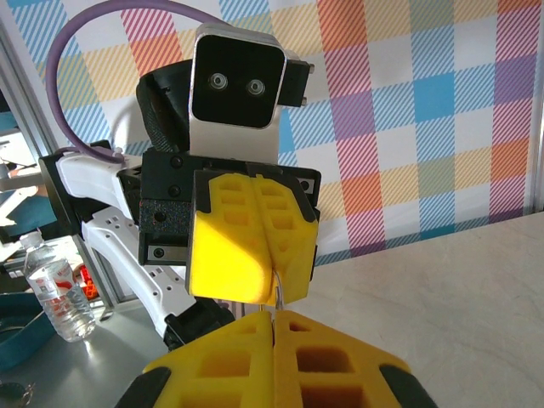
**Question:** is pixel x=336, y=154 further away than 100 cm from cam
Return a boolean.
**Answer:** False

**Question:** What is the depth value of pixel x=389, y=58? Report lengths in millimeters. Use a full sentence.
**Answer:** In this image, the depth of pixel x=389, y=58 is roughly 653 mm.

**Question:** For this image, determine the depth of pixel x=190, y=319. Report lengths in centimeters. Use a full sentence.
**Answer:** Pixel x=190, y=319 is at a depth of 42.0 cm.

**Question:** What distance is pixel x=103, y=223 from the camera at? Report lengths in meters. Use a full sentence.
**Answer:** In camera coordinates, pixel x=103, y=223 has a depth of 0.466 m.

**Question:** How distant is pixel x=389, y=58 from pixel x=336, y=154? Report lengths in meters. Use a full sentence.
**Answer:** From pixel x=336, y=154 to pixel x=389, y=58 it is 0.212 m.

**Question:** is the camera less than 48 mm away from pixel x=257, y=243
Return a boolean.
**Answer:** False

